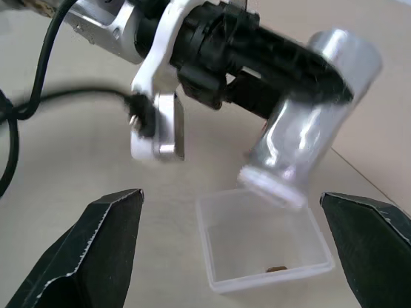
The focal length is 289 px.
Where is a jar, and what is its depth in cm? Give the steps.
Pixel: (311, 121)
Opposite edges: (283, 101), (338, 131)
Size in pixels = √((338 - 283)² + (131 - 101)²) = 63 px
Physical size ≈ 3.7 cm
Distance from the camera = focal length × physical size / size in pixels = 289 × 3.7 / 63 = 17.0 cm
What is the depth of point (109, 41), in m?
0.20
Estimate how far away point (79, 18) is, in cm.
20.4
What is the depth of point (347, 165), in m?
0.32
